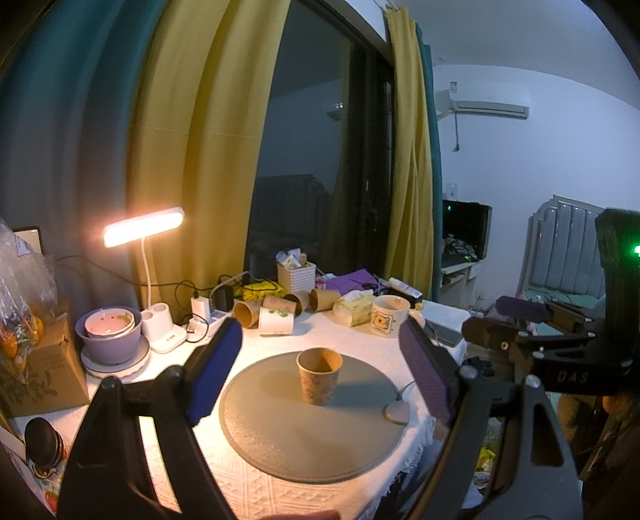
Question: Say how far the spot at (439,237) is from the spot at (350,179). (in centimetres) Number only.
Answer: 62.2

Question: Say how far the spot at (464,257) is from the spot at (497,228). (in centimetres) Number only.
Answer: 63.6

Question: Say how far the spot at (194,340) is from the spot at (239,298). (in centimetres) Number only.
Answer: 22.3

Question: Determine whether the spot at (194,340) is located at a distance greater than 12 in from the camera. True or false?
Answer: True

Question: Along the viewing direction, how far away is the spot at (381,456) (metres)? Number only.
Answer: 0.256

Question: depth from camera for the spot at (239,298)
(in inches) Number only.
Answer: 28.5

